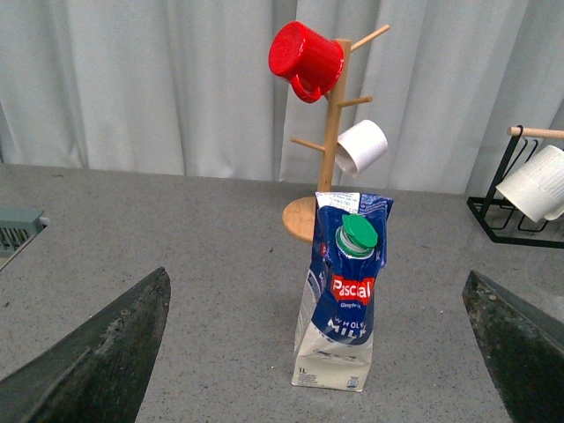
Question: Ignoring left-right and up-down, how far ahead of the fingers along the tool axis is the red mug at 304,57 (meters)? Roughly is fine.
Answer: approximately 0.37 meters

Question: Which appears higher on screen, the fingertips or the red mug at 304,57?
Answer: the red mug at 304,57

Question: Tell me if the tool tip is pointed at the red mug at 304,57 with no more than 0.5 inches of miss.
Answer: no

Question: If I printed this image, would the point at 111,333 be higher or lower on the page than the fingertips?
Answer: lower

